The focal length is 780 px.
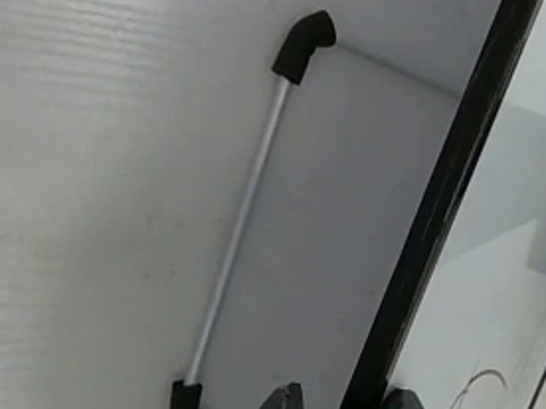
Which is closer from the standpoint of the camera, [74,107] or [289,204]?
[74,107]

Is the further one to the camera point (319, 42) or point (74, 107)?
point (319, 42)

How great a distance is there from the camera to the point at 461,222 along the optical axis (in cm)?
13.5

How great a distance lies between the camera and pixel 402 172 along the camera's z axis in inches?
11.60

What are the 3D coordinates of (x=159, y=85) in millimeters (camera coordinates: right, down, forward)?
(-35, -37, 260)

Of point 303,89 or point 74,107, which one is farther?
point 303,89

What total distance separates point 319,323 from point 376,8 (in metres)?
0.115

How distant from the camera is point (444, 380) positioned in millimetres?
165

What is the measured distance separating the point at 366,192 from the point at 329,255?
0.090 ft

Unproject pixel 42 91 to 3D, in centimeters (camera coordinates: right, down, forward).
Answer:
(-6.8, -3.3, 25.0)

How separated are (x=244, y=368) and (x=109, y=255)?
0.214 feet

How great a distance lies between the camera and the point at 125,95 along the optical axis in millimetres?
258

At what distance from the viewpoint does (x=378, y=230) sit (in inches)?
11.67

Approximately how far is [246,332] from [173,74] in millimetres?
94

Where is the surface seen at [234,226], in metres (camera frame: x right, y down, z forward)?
(-0.013, 0.008, 0.277)

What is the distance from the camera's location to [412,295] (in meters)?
0.131

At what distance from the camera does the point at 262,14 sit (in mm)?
267

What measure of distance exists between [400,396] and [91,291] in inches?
6.15

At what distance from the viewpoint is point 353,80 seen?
0.281 m

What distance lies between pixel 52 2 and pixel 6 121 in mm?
37

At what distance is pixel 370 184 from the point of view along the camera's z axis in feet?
0.956
